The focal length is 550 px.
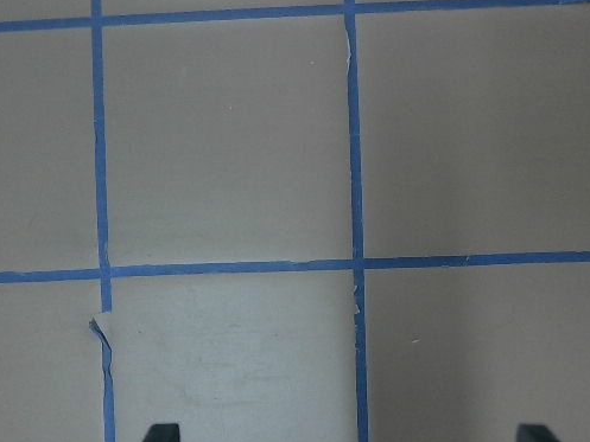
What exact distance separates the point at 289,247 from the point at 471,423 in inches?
9.40

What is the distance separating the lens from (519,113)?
50.8 centimetres

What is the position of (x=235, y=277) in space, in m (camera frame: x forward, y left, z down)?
(0.520, 0.056, 0.054)

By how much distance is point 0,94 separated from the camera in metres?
0.53

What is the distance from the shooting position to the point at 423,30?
20.21 inches

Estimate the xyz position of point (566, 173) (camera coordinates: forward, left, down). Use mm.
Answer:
(505, -251, -44)

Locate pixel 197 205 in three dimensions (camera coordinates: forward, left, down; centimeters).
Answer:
(52.3, 9.2, -1.5)

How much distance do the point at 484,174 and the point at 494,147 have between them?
2.7cm

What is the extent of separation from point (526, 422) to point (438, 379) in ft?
0.30

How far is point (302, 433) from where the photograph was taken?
1.691 feet

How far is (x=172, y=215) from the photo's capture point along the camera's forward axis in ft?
1.72

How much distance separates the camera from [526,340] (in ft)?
1.66

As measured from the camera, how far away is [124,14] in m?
0.53

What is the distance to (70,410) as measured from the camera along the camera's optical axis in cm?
52.7

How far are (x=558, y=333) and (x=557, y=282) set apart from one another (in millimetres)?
48

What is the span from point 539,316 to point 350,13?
33.3 centimetres

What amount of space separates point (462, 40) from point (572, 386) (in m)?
0.34

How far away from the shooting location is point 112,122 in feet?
1.73
